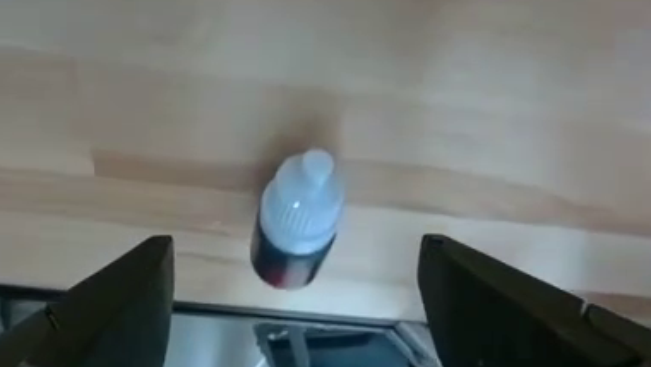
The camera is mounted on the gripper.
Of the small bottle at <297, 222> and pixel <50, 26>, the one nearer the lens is pixel <50, 26>.
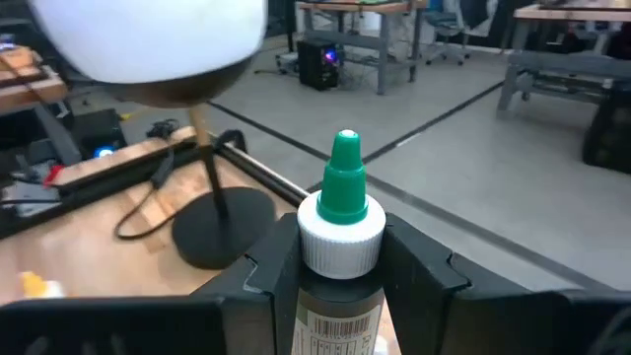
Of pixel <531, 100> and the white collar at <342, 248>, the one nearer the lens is the white collar at <342, 248>.
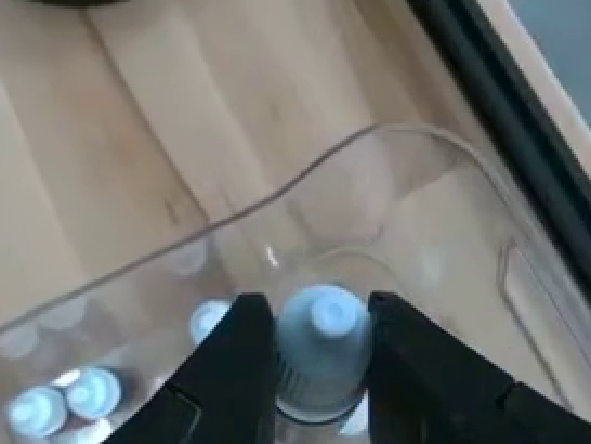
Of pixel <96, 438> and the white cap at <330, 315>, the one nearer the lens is the white cap at <330, 315>.
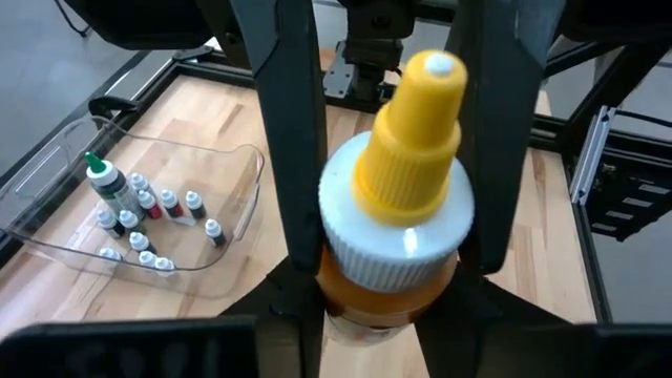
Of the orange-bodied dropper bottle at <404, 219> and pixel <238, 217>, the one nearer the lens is the orange-bodied dropper bottle at <404, 219>.
